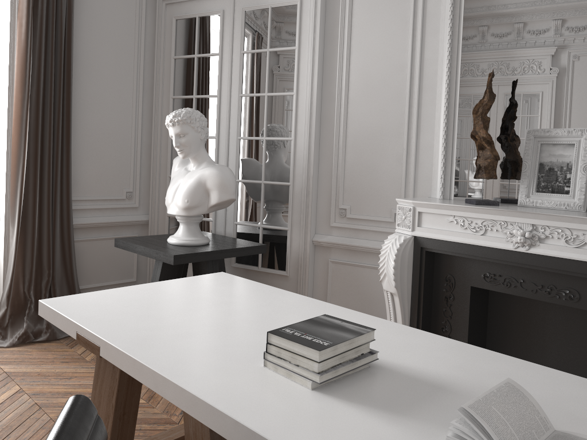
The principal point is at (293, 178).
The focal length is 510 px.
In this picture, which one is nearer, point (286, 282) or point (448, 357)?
point (448, 357)

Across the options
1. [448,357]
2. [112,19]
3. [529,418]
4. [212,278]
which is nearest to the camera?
[529,418]

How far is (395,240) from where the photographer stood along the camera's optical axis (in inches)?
115

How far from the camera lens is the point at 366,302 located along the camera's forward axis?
3516 mm

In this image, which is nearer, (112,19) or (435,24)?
(435,24)

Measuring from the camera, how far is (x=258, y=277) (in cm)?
388

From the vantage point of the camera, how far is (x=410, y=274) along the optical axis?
9.52 ft

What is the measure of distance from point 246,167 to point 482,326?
2002mm

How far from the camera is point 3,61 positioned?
370cm

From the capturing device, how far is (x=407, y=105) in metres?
3.36

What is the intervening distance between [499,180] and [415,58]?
3.22 feet

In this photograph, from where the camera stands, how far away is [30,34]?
359cm

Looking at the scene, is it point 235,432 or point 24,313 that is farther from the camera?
point 24,313

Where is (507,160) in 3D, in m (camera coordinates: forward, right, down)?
(2.92, 1.23, -0.10)

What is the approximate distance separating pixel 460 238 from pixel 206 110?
2.30m

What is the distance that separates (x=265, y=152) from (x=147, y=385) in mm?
2572

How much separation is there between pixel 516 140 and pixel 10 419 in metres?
3.04

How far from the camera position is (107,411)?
1.73 meters

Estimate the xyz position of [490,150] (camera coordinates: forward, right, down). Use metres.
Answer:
(2.78, 1.09, -0.16)

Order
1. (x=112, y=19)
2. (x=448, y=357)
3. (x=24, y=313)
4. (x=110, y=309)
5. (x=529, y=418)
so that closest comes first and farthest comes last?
1. (x=529, y=418)
2. (x=448, y=357)
3. (x=110, y=309)
4. (x=24, y=313)
5. (x=112, y=19)

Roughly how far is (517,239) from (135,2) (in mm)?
3524

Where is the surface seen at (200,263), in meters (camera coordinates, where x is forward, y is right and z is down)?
(3.39, -0.62, 0.56)

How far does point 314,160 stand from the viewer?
3630 millimetres
